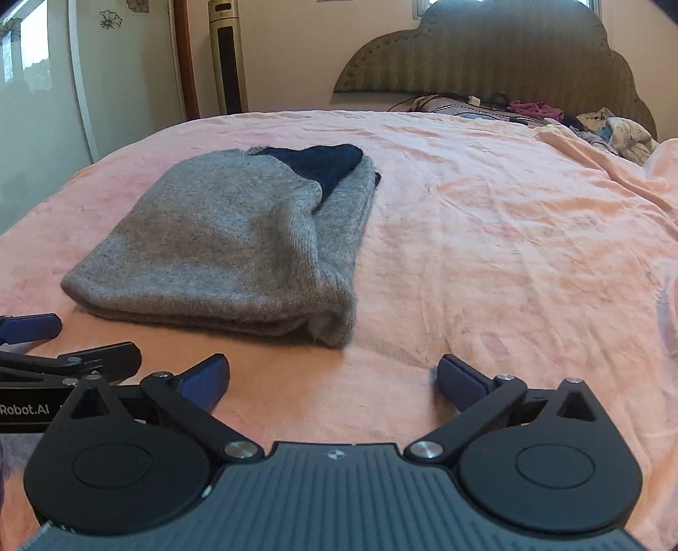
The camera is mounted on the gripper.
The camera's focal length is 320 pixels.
(1) The point at (475,182) is how far from the camera?
Solution: 305 mm.
(2) I'd like the distance from the camera to the point at (378,286).
Solution: 187 mm.
(3) Let me know the depth of the point at (282,173).
Solution: 252 mm.
(4) How far is the point at (429,170) from where the picture was taken?
Solution: 338 mm.
(5) For this image, determine the depth of the point at (315,414).
Solution: 126 mm.
